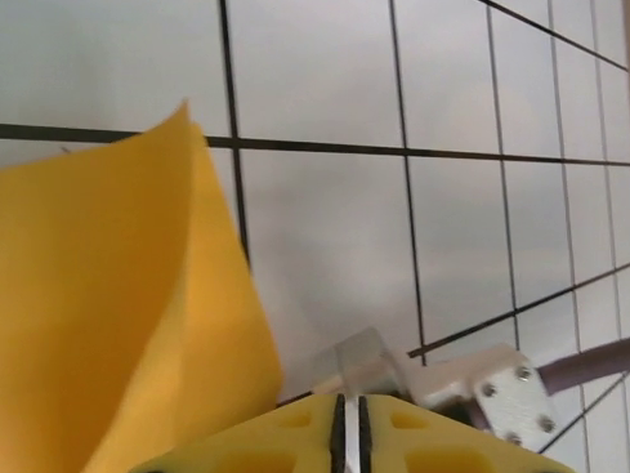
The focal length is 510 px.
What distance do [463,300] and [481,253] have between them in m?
0.03

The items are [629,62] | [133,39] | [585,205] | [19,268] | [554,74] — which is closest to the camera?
[19,268]

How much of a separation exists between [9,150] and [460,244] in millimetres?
219

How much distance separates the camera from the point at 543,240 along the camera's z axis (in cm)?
35.6

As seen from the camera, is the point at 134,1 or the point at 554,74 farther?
the point at 554,74

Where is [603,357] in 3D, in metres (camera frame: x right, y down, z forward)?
(0.069, 0.029, 0.117)

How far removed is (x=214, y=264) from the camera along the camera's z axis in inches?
7.03

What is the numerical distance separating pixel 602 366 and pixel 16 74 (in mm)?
169

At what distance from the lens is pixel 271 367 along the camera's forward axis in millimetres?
193

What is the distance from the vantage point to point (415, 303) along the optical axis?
0.831 ft

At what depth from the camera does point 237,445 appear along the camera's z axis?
0.236ft

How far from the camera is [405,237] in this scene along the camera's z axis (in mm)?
250

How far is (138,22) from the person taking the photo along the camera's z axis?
165mm

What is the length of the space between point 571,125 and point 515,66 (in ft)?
0.32

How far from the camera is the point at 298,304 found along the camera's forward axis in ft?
0.67

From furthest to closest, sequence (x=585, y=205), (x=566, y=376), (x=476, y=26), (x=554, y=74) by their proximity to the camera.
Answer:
(x=585, y=205)
(x=554, y=74)
(x=476, y=26)
(x=566, y=376)

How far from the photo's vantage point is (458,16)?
0.29m

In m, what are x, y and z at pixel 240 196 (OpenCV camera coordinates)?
(-0.027, -0.015, 0.188)

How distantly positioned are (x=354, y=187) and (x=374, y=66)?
0.202 ft

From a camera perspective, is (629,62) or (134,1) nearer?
(134,1)

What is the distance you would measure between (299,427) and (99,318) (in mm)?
96

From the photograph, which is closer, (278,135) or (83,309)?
(83,309)

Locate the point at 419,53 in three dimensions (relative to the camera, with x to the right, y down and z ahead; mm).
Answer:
(55, -97, 266)
